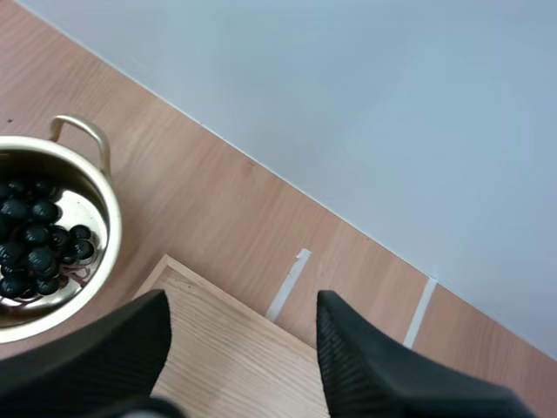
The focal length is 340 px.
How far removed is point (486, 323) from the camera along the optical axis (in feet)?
1.438

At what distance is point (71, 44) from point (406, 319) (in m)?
0.513

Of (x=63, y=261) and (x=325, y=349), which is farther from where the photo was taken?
(x=63, y=261)

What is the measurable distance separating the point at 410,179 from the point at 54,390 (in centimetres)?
27.4

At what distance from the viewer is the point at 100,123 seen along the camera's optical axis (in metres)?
0.375

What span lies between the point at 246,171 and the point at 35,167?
20.9 cm

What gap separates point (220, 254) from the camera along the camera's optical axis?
1.231 ft

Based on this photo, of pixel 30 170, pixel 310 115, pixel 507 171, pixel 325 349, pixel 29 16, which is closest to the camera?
pixel 325 349

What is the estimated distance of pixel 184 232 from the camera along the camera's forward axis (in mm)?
371

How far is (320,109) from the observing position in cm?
26.6

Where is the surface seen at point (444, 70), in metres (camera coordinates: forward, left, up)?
(0.183, -0.089, 0.077)

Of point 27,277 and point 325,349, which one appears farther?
point 27,277

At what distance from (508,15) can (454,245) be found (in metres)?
0.239

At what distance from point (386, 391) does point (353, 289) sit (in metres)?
0.351

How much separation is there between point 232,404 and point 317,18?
0.343m

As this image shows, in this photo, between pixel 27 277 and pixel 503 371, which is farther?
pixel 503 371

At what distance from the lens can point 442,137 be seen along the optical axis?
0.225 metres

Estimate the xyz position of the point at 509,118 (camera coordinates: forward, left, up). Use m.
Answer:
(0.187, -0.128, 0.053)

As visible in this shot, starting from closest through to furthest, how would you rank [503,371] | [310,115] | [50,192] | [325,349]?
[325,349] < [310,115] < [50,192] < [503,371]

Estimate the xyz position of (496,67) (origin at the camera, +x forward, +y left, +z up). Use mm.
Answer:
(167, -108, 73)

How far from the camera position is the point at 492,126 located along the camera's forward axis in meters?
0.198

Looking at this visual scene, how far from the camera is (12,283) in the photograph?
28.0cm

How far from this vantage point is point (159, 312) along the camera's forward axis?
4.57 inches
